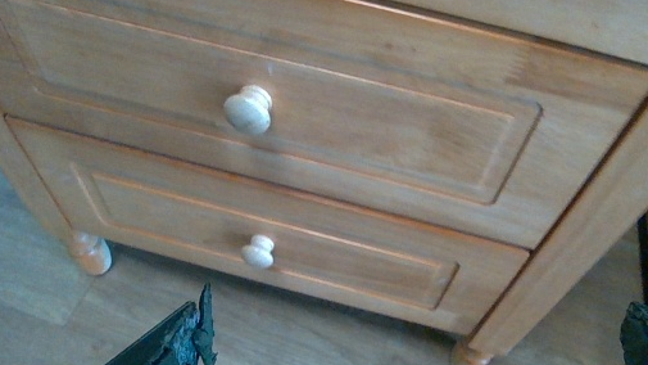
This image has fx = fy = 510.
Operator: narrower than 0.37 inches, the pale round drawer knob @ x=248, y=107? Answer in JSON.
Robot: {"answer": false}
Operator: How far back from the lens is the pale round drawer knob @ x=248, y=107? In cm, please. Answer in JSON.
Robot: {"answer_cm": 26.3}
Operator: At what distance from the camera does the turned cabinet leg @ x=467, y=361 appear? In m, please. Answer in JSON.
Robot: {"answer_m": 0.503}
